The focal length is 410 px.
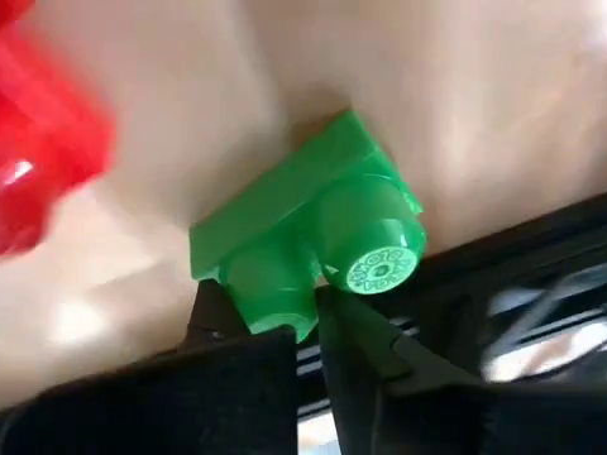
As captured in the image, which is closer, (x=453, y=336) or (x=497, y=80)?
(x=497, y=80)

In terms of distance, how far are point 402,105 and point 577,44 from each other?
5.1 cm

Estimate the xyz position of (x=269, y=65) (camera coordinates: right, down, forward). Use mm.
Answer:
(-8, -40, 100)

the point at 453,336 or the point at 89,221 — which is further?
the point at 453,336

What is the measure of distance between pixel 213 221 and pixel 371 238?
2.10 inches

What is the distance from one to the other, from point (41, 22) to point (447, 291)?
0.155 metres

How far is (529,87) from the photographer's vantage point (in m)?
0.123

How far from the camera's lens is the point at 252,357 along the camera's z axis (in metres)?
0.057

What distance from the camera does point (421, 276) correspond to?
16.7 centimetres

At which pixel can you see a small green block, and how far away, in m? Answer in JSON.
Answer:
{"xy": [310, 247], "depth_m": 0.105}

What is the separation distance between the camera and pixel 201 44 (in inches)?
3.65

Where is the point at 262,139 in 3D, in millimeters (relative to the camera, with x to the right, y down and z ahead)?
(-11, -24, 114)

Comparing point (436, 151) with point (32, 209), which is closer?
point (32, 209)

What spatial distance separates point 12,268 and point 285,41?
0.108 metres

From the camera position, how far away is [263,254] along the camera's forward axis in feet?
0.339

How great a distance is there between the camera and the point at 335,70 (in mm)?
105

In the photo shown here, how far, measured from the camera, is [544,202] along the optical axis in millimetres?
162

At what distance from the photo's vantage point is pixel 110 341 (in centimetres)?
16.2
